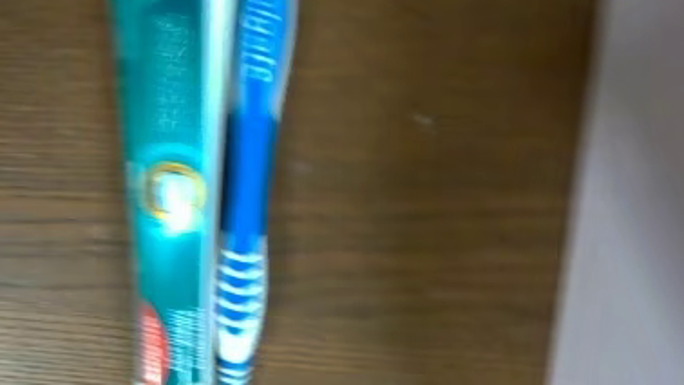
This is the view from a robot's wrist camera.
<question>Estimate the depth separation of the spot at pixel (655, 206) relative to the spot at pixel (225, 35). Tell me briefly.</question>
<answer>Depth difference is 1.0 inches.</answer>
<question>Distance, the spot at pixel (47, 259) to the spot at pixel (681, 297)? Tell me briefly.</question>
<answer>Looks like 7.5 inches.</answer>
<question>I want to know how far the spot at pixel (47, 259) is from the camera. Tell me briefly.</question>
<answer>Somewhere near 6.7 inches.</answer>
<question>I'd like the distance from the camera to the spot at pixel (64, 122). Tell me briefly.</question>
<answer>Its depth is about 6.5 inches.</answer>
<question>Judging from the image, how far is the spot at pixel (225, 35) from the spot at pixel (149, 241)? Tell me briefly.</question>
<answer>Estimated: 2.3 inches.</answer>
